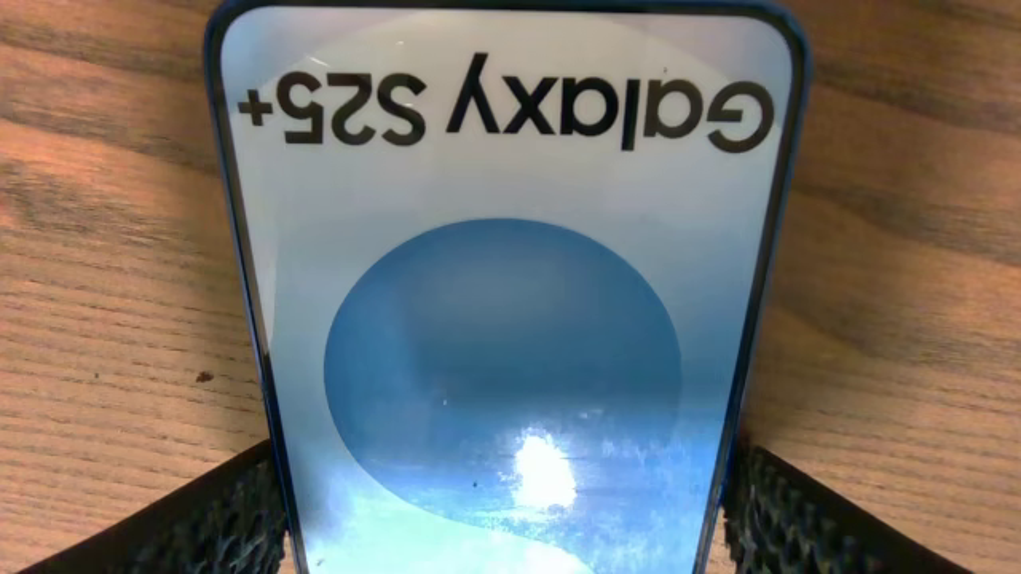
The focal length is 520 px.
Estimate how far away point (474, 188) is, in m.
0.07
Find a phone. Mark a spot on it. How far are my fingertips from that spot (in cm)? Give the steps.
Where the fingertips would meet: at (508, 471), depth ≈ 9.5 cm
Phone: at (504, 160), depth ≈ 6.6 cm
Ahead = object depth − fingertip depth = 6.6 − 9.5 = -2.9 cm
Right of the fingertips ≈ 0.0 cm
Down from the fingertips ≈ -5.0 cm
Distance = √(ahead² + right² + down²) = √((-2.9)² + 0.0² + (-5.0)²) = 5.8 cm
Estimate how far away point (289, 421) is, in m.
0.08
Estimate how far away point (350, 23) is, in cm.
6.0
